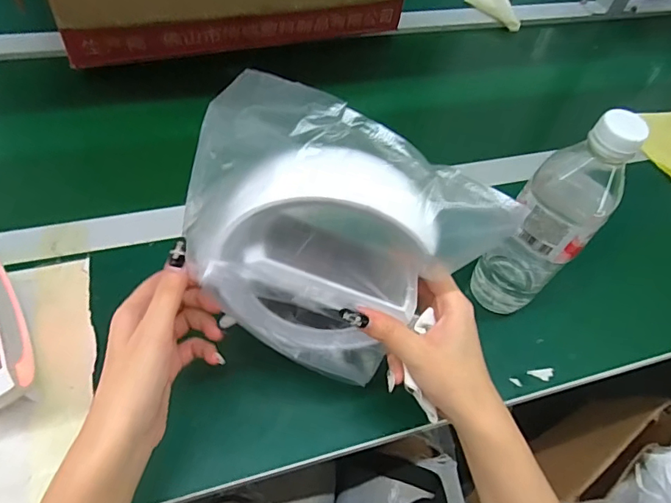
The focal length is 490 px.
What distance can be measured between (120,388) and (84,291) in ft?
0.646

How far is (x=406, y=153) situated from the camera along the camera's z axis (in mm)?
301

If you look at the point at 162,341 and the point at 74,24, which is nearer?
the point at 162,341

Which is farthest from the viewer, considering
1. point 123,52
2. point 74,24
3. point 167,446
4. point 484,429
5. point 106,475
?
point 123,52

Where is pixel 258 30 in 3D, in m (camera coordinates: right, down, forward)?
(-0.107, -0.307, 0.677)

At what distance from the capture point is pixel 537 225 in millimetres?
388

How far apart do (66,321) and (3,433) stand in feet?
0.329

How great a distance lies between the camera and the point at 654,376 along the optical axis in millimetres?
1267

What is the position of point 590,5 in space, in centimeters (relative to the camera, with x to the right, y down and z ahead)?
(45.6, -43.9, 86.8)

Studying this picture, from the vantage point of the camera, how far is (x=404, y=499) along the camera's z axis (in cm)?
55.5

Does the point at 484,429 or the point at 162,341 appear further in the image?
the point at 484,429

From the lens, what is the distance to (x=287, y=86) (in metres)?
0.317

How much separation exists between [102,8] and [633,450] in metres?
1.095

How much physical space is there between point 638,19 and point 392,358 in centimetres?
90.1

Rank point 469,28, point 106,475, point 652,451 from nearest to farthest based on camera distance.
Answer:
point 106,475 → point 469,28 → point 652,451

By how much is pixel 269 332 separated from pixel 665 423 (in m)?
0.945

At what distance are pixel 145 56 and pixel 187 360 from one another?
0.464 metres

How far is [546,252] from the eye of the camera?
0.399 meters

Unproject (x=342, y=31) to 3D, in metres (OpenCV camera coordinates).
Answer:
(0.010, -0.326, 0.721)

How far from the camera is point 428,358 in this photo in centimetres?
34.5

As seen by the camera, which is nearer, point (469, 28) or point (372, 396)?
point (372, 396)

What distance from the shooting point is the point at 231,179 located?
32.0cm

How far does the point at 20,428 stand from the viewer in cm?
38.8
